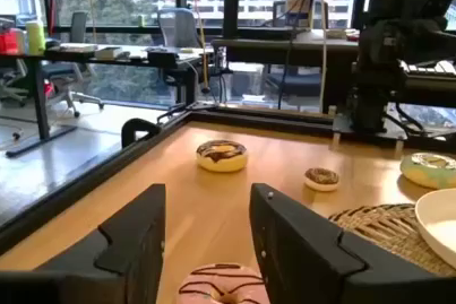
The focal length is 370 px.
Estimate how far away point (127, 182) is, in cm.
54.3
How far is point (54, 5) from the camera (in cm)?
363.3
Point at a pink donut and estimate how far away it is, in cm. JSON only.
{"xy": [223, 302], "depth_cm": 28.9}
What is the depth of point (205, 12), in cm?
312.3
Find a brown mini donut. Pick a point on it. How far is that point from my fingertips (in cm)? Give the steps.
Where the fingertips would meet: at (211, 200), depth ≈ 11.0 cm
Brown mini donut: at (321, 177), depth ≈ 53.2 cm
Forward = object depth − fingertip depth = 53.2 − 11.0 = 42.2 cm
Right of the fingertips ≈ 19.9 cm
Down from the fingertips ≈ 4.2 cm
Total distance = √(forward² + right² + down²) = √(42.2² + 19.9² + 4.2²) = 46.8 cm
